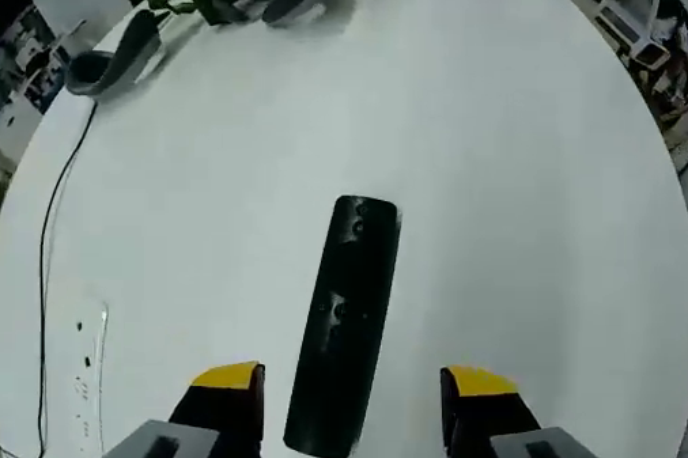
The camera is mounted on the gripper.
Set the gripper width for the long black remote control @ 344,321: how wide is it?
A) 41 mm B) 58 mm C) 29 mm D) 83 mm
A) 41 mm
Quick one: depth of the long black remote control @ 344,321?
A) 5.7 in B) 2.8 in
A) 5.7 in
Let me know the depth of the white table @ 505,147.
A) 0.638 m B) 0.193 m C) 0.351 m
B) 0.193 m
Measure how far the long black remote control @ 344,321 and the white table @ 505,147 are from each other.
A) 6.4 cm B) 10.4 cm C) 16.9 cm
C) 16.9 cm
